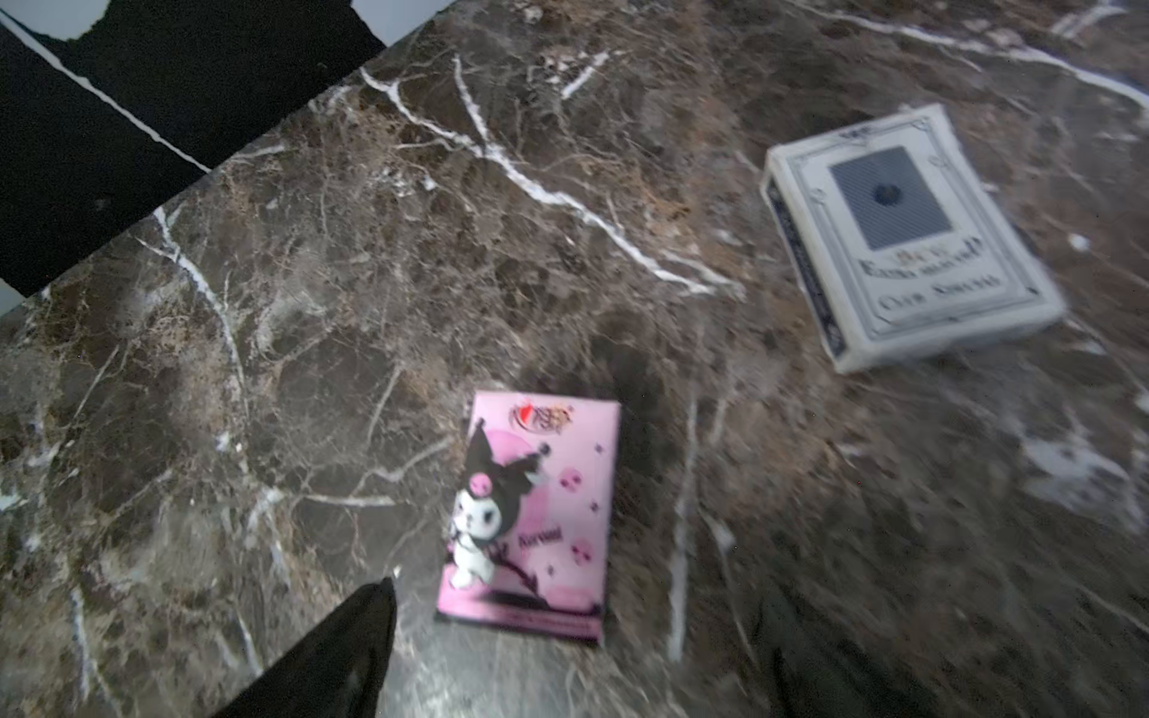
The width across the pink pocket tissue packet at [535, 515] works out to 5.2 centimetres.
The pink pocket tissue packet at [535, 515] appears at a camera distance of 13.0 centimetres.
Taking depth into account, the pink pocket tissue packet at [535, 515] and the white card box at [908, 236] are 16.0 centimetres apart.
